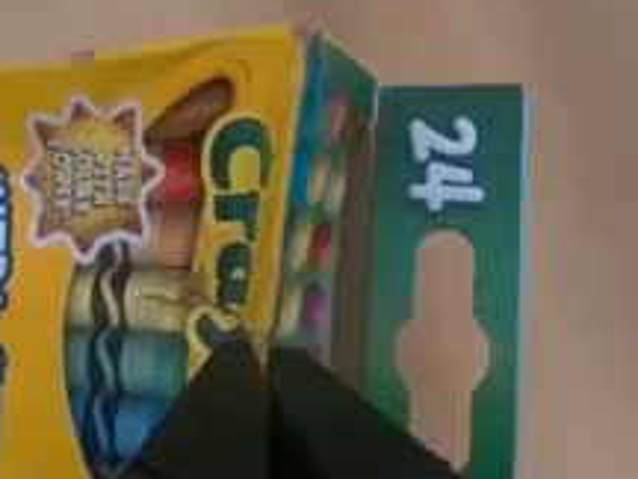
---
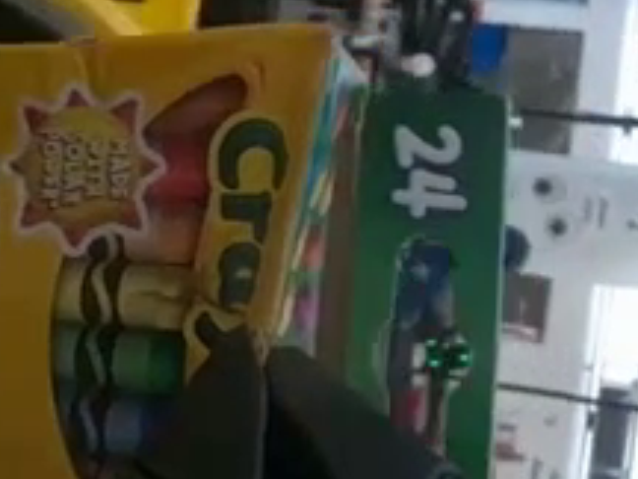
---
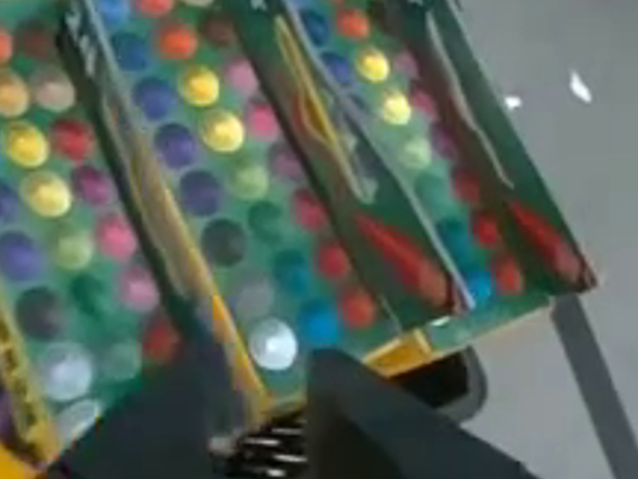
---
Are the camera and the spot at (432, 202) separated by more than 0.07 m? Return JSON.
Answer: {"answer": true}
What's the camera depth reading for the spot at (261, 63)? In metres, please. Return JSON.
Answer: {"answer_m": 0.146}
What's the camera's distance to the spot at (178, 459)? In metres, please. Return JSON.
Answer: {"answer_m": 0.076}
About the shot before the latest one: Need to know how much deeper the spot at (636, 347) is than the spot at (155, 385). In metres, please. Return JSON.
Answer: {"answer_m": 3.094}
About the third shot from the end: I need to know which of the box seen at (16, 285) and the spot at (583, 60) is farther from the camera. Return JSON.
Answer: {"answer": "spot at (583, 60)"}
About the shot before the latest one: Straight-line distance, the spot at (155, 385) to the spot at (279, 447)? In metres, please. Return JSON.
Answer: {"answer_m": 0.028}
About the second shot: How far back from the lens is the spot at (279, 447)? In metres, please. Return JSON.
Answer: {"answer_m": 0.086}
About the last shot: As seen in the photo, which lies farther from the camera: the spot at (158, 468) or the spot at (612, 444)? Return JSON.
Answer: {"answer": "spot at (612, 444)"}
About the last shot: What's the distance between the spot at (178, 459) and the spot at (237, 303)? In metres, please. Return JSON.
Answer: {"answer_m": 0.058}
